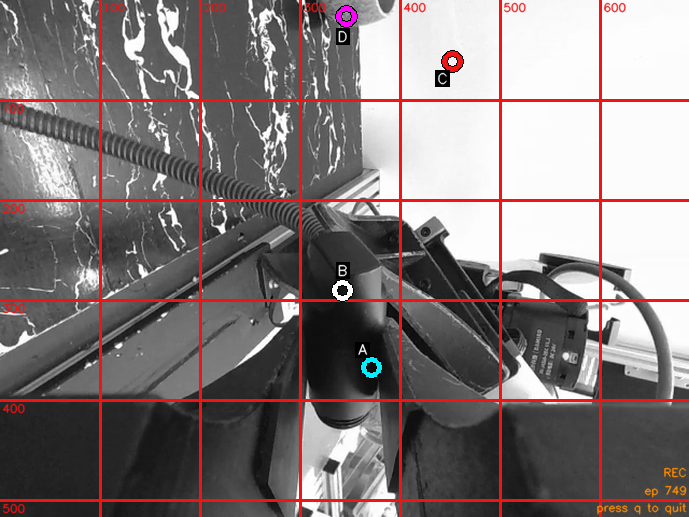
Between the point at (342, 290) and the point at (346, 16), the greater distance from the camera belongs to the point at (346, 16).
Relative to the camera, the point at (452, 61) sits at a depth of 67.6 centimetres.
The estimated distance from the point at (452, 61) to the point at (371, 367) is 67.6 centimetres.
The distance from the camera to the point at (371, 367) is 12.5 centimetres.
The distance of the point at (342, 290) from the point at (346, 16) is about 53.4 centimetres.
